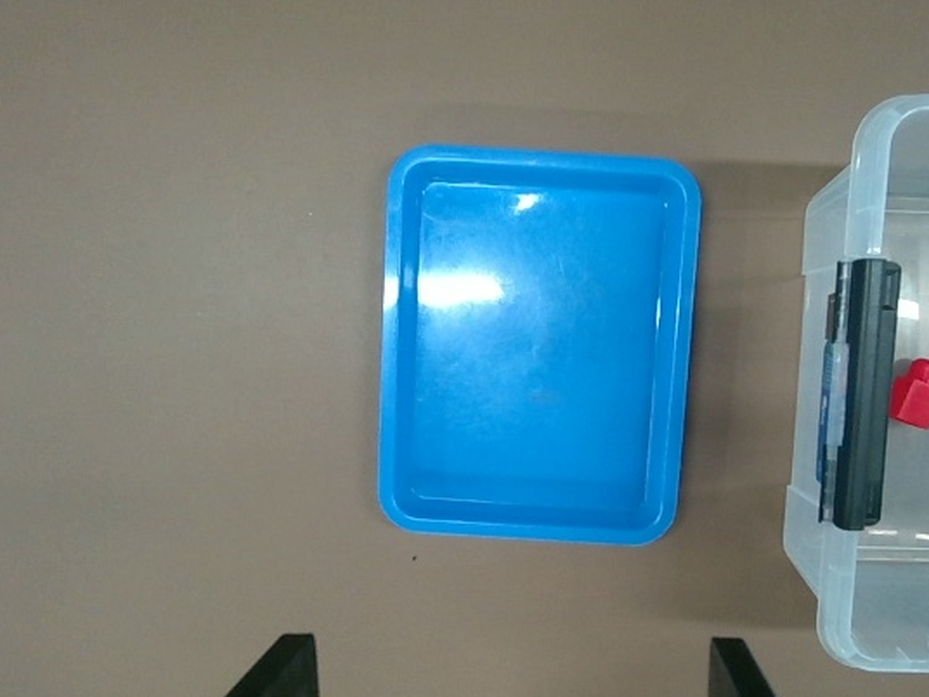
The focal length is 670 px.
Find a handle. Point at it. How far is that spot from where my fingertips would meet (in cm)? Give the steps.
Where the fingertips would meet: pixel (512, 677), depth ≈ 16.4 cm
Handle: pixel (869, 396), depth ≈ 43.1 cm
Ahead = object depth − fingertip depth = 43.1 − 16.4 = 26.7 cm
Right of the fingertips ≈ 21.3 cm
Down from the fingertips ≈ -8.0 cm
Straight-line distance = √(ahead² + right² + down²) = √(26.7² + 21.3² + (-8.0)²) = 35.1 cm
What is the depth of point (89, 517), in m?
0.623
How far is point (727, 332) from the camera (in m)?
0.602
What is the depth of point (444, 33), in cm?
57.1
